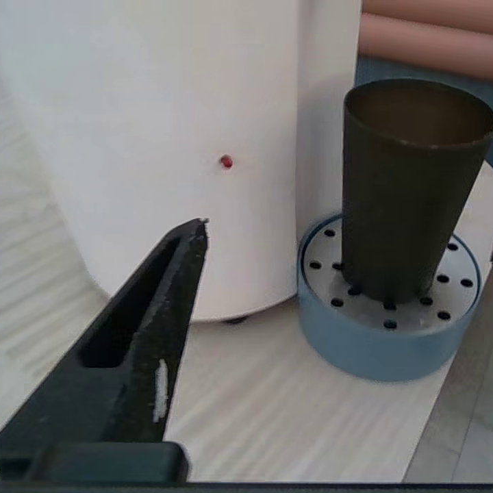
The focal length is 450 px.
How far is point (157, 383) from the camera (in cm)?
8.9
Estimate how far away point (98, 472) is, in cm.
6.0
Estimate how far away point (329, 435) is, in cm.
25.6
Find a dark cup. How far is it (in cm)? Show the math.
Position in the image: (420, 124)
Endpoints: (415, 296), (421, 80)
Span in the image = √((421 - 415)² + (296 - 80)²) = 216 px
True span ≈ 12.6 cm
Distance from the camera = focal length × true span / span in the image = 450 × 12.6 / 216 = 26.2 cm
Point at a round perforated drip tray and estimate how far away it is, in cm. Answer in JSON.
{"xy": [426, 315], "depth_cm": 26.8}
